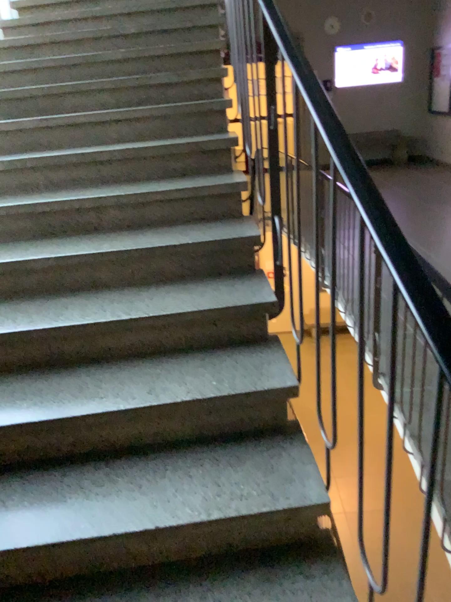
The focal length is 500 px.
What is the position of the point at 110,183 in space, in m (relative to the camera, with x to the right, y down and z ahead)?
(-0.54, -0.53, 2.37)

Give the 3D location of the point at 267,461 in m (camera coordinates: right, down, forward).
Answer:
(0.13, 0.48, 1.44)

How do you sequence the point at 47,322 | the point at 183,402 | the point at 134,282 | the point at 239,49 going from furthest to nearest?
the point at 239,49 > the point at 134,282 > the point at 47,322 > the point at 183,402

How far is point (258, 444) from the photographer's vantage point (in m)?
1.51

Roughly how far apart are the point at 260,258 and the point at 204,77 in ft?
4.73

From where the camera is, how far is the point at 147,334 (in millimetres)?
1754

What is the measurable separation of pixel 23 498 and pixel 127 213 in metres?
1.23

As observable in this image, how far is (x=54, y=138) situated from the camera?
2.58 m

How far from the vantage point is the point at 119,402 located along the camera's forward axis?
1.50 m

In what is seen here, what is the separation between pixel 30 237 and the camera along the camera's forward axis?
2150 mm

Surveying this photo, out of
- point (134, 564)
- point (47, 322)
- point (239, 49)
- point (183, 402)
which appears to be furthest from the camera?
point (239, 49)

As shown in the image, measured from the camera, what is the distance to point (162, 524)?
1255mm

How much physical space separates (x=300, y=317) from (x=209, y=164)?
1.20 meters

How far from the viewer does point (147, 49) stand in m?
3.10

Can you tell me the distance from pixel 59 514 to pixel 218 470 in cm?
44

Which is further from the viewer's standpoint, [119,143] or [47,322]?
[119,143]

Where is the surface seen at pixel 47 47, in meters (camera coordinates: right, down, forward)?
(-1.16, -1.61, 3.24)

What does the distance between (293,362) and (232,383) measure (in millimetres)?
229

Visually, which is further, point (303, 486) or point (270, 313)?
point (270, 313)

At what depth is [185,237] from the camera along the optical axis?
1.98 metres

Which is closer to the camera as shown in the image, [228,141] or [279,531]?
[279,531]

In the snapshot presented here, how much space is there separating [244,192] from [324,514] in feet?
4.35

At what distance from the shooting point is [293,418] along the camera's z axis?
1.58m
